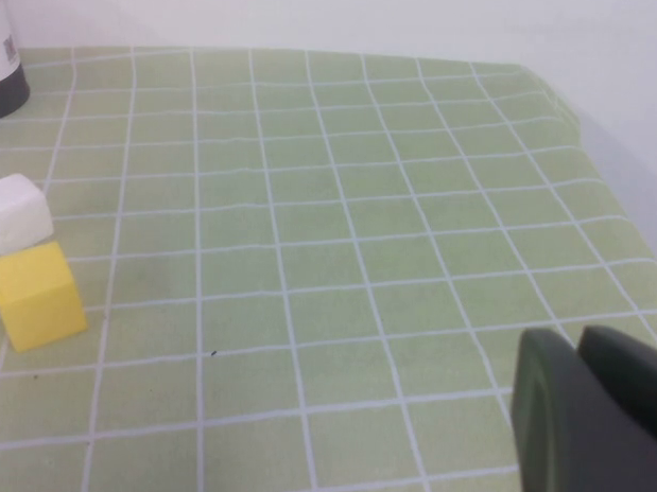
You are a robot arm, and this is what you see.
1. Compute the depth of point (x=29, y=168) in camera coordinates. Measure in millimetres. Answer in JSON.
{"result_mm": 442}
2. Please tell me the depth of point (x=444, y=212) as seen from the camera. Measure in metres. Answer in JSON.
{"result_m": 0.435}
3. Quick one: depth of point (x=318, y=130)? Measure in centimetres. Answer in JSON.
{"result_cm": 50.5}
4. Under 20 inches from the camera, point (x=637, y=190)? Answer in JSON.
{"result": false}
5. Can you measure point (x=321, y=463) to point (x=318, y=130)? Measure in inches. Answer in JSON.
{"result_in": 11.4}
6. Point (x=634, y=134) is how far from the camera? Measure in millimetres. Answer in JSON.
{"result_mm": 683}
